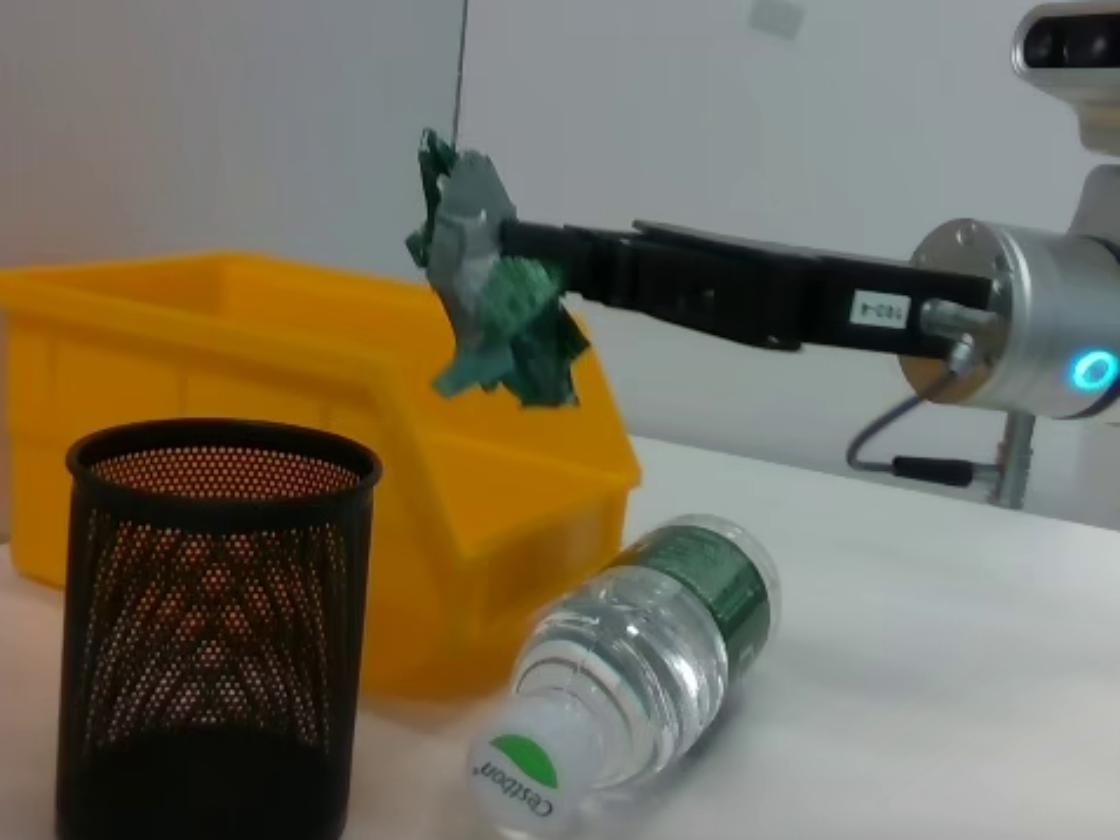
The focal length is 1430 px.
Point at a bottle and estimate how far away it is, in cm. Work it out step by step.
Position in the image: (623, 698)
Edge pixels: (562, 598), (682, 760)
Size in pixels = sqrt((682 - 562)**2 + (760 - 598)**2) = 202 px
Physical size ~ 6.0 cm
Distance = focal length * physical size / size in pixels = 1430 * 6.0 / 202 = 42.5 cm
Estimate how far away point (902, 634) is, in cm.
59.8
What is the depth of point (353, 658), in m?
0.39
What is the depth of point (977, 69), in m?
0.80
